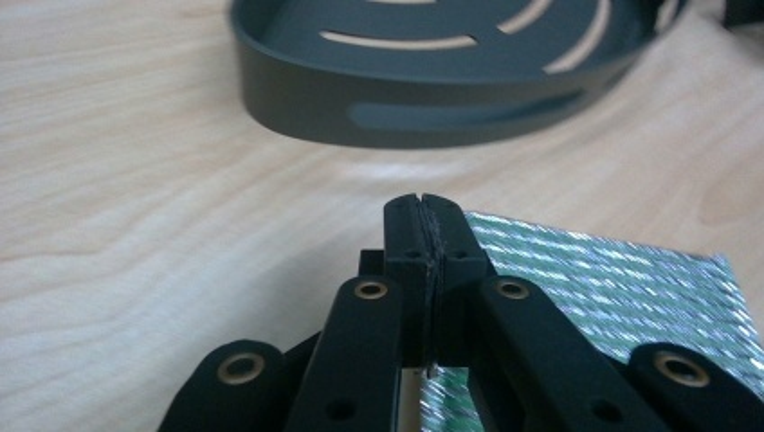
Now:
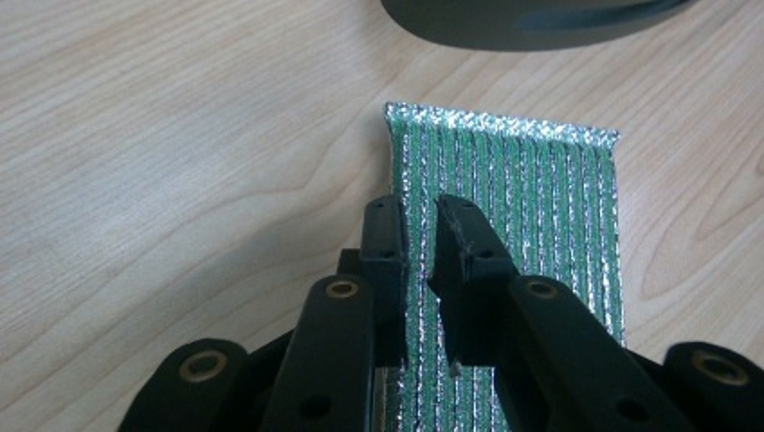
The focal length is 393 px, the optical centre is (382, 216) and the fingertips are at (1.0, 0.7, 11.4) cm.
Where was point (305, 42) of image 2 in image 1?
[156, 125]
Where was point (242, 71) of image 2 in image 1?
[82, 142]
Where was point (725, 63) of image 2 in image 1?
[593, 176]
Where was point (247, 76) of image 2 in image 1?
[86, 147]
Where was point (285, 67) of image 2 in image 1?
[127, 143]
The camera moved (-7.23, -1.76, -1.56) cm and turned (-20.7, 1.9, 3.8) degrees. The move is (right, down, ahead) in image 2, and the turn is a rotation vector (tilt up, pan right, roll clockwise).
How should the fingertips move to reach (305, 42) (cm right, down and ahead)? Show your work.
Match in image 1: (156, 125)
Lens distortion: small
Corrected for the turn = (156, 125) rotated by (20.7, -1.9, -3.8) degrees = (87, -30)
Parallax in x = 87 − 305 = -218 px
Pixels from centre = 87 − 382 = -295 px
Depth = (focal length × move right − pixels from centre × move ahead) ÷ parallax = (393 × (-7.23) − (-295) × (-1.56)) ÷ (-218) = (-2841.39 − 460.2) ÷ (-218) = -3301.59 ÷ (-218) = 15.1 cm
Right of the camera = (x − centre x) × depth ÷ focal length = (305 − 382) × 15.1 ÷ 393 = -3.0 cm
Down from the camera = (y − centre y) × depth ÷ focal length = (42 − 216) × 15.1 ÷ 393 = -6.7 cm
From the fingertips = (right, down, depth) − fingertips = (-3.0, -6.7, 15.1) − (1.0, 0.7, 11.4) = (-4.0, -7.4, 3.7) cm
Between the fingers? no
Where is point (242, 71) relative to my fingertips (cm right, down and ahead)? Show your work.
Match in image 1: (82, 142)
Lens distortion: small
Corrected for the turn = (82, 142) rotated by (20.7, -1.9, -3.8) degrees = (6, -2)
Parallax in x = 6 − 242 = -236 px
Pixels from centre = 6 − 382 = -376 px
Depth = (focal length × move right − pixels from centre × move ahead) ÷ parallax = (393 × (-7.23) − (-376) × (-1.56)) ÷ (-236) = (-2841.39 − 586.56) ÷ (-236) = -3427.95 ÷ (-236) = 14.5 cm
Right of the camera = (x − centre x) × depth ÷ focal length = (242 − 382) × 14.5 ÷ 393 = -5.2 cm
Down from the camera = (y − centre y) × depth ÷ focal length = (71 − 216) × 14.5 ÷ 393 = -5.3 cm
From the fingertips = (right, down, depth) − fingertips = (-5.2, -5.3, 14.5) − (1.0, 0.7, 11.4) = (-6.2, -6.0, 3.1) cm
Between the fingers? no
